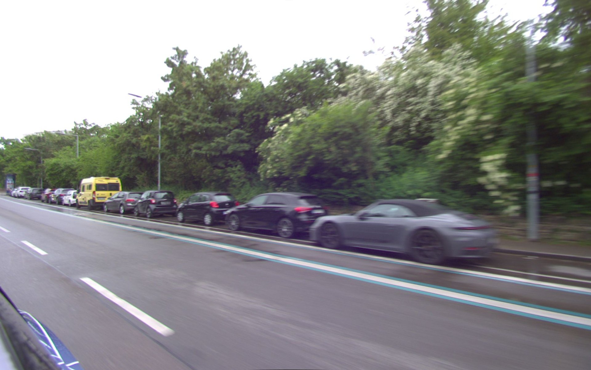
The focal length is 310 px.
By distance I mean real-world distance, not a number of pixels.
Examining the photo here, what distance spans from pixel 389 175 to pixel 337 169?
239 centimetres

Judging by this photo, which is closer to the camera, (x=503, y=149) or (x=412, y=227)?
(x=412, y=227)

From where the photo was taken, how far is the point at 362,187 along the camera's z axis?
12550mm

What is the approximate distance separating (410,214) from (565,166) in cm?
593

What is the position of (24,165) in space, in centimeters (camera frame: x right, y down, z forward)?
(-5276, -356, 6079)

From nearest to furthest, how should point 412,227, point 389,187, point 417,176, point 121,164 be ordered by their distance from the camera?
point 412,227 < point 417,176 < point 389,187 < point 121,164

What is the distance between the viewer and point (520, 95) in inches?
311

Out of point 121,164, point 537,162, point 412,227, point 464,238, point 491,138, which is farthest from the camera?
point 121,164

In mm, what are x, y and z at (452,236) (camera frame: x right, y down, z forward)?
(3168, 1013, 6034)

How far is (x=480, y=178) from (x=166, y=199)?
15.2m

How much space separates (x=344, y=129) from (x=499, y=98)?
505 cm

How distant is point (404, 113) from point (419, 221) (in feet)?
29.8

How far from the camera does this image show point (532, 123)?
8.27m

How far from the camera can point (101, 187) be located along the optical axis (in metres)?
23.5

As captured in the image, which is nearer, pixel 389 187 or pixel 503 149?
pixel 503 149

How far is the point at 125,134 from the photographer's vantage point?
26.9 m

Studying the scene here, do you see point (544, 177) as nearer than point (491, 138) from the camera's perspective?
Yes

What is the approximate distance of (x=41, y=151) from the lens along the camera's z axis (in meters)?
53.4

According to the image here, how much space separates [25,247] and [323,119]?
10802mm

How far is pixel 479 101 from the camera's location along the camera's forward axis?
935 cm

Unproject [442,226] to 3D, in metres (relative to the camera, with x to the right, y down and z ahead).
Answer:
(3.04, 0.83, 6.16)

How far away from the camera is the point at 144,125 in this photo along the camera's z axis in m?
30.0

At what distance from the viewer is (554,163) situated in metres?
9.11
